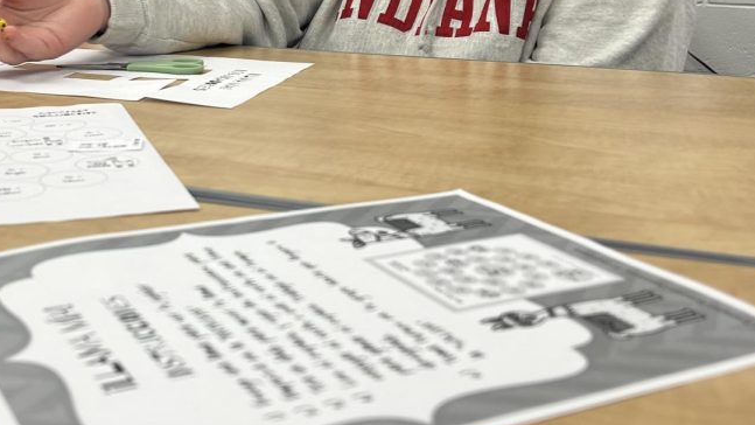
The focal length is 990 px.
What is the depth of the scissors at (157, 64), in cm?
95.1
